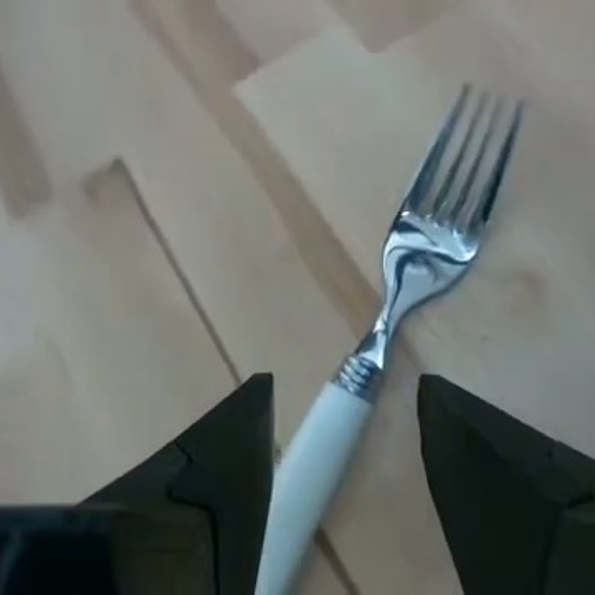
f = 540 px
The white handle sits 13.0 centimeters from the camera.
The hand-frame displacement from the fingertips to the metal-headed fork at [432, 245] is 2.6 centimeters right, 2.0 centimeters up and 4.6 centimeters forward.
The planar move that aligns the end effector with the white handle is 0.6 centimeters left and 2.6 centimeters down.
